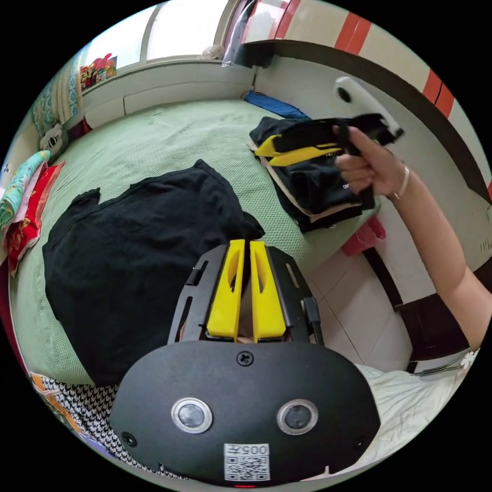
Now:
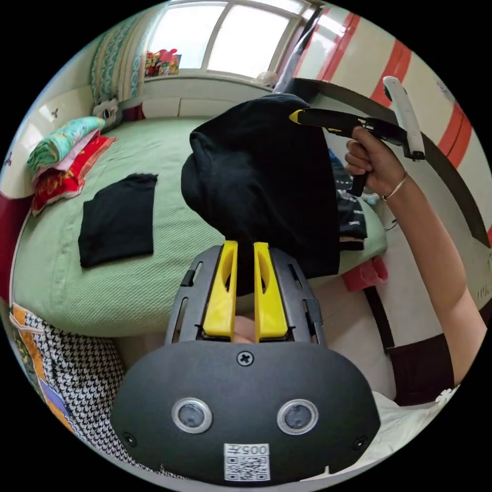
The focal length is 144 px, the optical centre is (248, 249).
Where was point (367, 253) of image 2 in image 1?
[363, 218]
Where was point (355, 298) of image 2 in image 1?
[356, 262]
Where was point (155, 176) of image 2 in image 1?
[97, 191]
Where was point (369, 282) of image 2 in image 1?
[367, 244]
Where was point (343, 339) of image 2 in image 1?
[351, 308]
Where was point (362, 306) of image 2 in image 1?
[364, 269]
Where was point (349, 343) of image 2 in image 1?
[358, 310]
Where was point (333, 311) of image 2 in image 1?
[336, 281]
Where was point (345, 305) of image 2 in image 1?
[346, 272]
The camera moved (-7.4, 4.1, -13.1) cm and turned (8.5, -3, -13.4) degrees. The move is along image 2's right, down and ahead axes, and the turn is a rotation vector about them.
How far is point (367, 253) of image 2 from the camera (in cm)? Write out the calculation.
In image 1: (363, 218)
Lens distortion: too large to triangulate
Estimated depth ~ 75.5 cm
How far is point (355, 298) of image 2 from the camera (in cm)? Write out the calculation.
In image 1: (356, 262)
Lens distortion: too large to triangulate
Estimated depth ~ 131.0 cm
